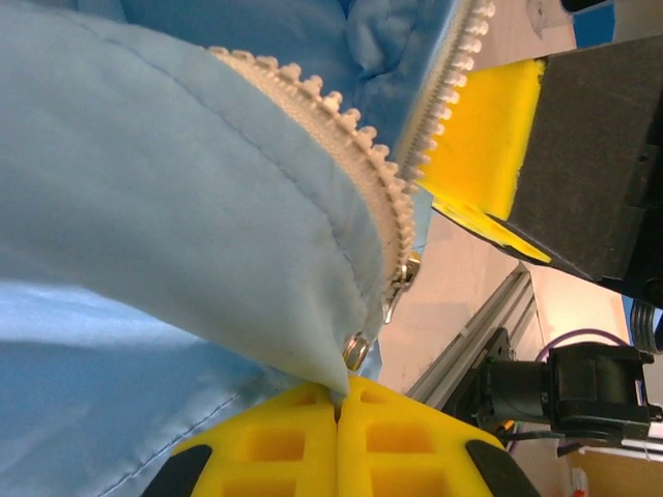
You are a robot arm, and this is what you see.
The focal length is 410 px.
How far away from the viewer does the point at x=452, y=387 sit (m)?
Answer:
around 0.391 meters
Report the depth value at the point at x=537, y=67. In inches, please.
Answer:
around 3.3 inches
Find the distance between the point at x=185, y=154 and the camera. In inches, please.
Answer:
around 2.6 inches
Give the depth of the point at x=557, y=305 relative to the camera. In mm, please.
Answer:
around 689 millimeters
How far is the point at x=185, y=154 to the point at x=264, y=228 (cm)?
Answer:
around 1.8 centimeters
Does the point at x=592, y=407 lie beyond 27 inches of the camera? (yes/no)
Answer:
no
